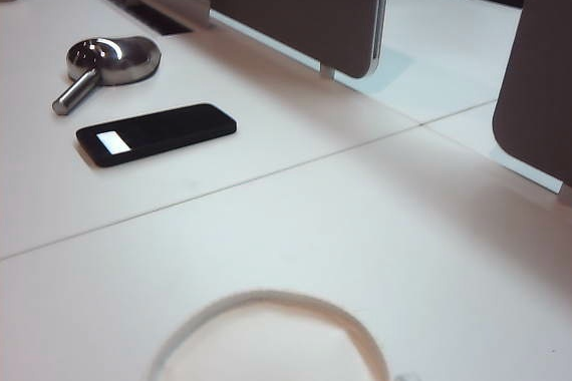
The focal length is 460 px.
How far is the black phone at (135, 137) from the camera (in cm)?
52.0
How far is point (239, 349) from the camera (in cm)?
10.0
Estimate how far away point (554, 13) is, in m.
0.396
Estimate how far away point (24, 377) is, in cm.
27.7
